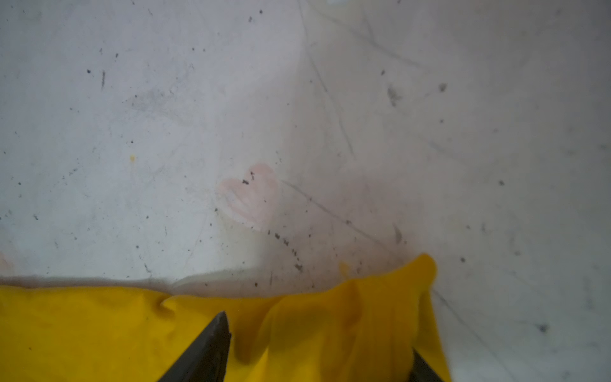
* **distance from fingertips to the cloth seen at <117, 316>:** 137 mm
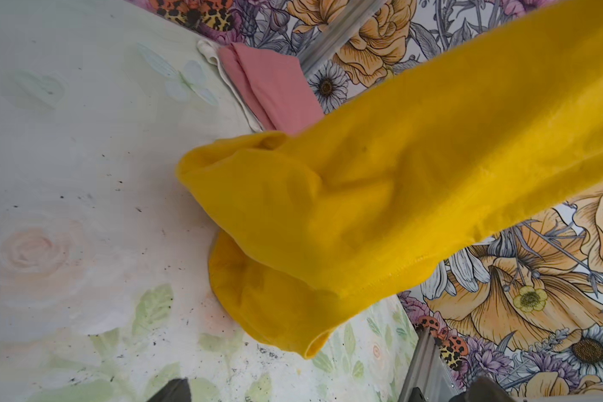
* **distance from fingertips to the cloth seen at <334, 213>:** 95 mm
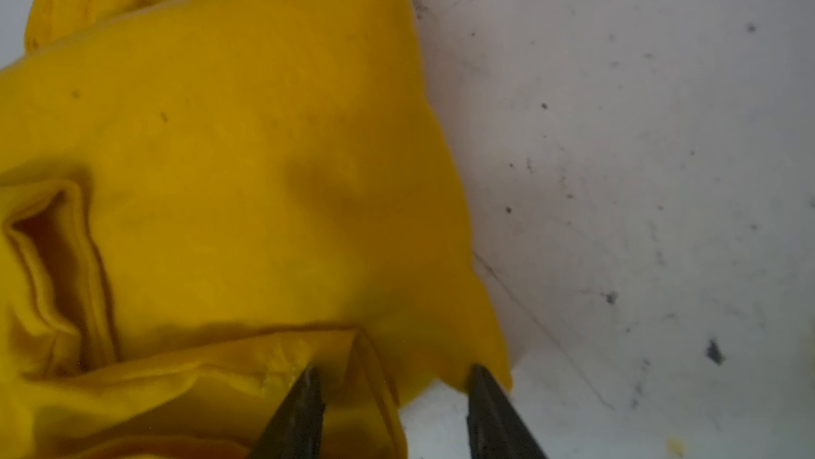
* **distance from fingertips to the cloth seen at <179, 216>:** 69 mm
